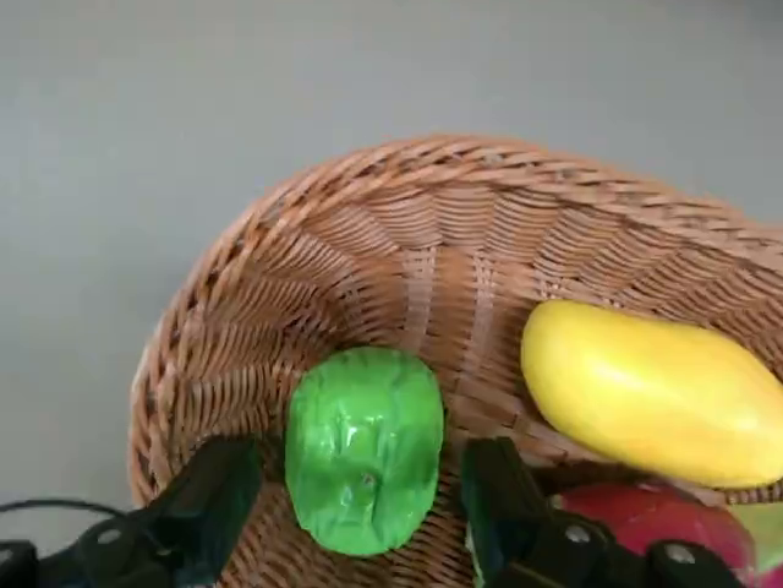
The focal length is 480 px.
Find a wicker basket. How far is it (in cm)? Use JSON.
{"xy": [471, 170], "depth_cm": 17.0}
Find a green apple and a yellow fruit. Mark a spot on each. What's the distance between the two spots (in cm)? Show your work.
Green apple: at (363, 450), depth ≈ 16.1 cm
Yellow fruit: at (656, 393), depth ≈ 17.8 cm
Gap in the image plane ≈ 11.1 cm
Depth gap = 17.8 − 16.1 = 1.7 cm
Total distance = √(gap in the image plane² + depth gap²) = √(11.1² + 1.7²) = 11.2 cm
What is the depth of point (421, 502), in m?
0.168
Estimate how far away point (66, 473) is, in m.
0.243
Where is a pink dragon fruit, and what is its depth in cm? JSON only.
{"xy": [656, 521], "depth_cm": 17.2}
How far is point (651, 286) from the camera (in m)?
0.207
